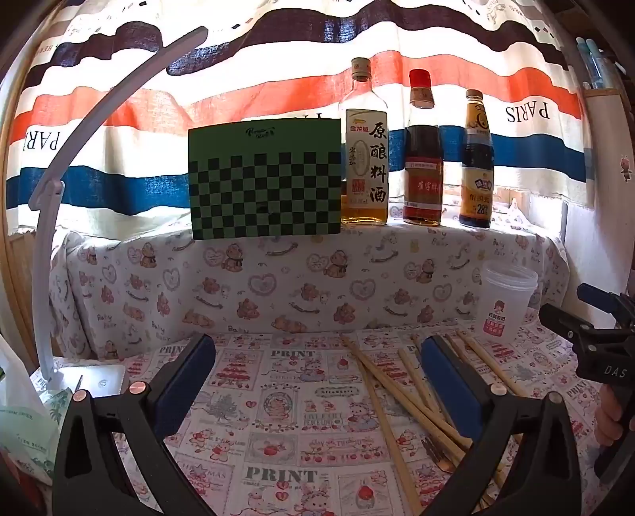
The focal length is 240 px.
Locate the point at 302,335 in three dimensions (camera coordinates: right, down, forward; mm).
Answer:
(-18, 98, 328)

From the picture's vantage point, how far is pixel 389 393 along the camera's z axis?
0.219 meters

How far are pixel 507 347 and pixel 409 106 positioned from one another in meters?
0.390

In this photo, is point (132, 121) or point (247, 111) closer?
point (132, 121)

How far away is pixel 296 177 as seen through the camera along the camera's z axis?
0.249 m

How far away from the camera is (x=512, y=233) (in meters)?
0.326

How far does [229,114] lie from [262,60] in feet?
0.319

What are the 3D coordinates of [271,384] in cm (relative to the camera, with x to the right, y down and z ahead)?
(-4.8, 12.7, 23.5)

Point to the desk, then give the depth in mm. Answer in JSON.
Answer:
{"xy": [277, 397], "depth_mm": 217}

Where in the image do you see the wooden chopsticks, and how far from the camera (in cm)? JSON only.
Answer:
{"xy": [384, 380], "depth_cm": 23.3}

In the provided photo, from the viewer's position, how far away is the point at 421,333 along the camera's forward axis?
32.2cm

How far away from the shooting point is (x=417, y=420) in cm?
17.7

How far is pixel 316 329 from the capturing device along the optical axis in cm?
33.7

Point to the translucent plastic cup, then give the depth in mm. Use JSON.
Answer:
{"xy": [506, 301], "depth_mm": 250}

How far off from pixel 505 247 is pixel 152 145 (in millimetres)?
573

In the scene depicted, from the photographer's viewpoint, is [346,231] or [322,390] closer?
[322,390]

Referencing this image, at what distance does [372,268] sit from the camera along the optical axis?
0.317m

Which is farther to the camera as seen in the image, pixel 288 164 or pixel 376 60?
pixel 376 60

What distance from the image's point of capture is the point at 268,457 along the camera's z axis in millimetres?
147

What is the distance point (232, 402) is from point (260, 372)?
0.179 ft
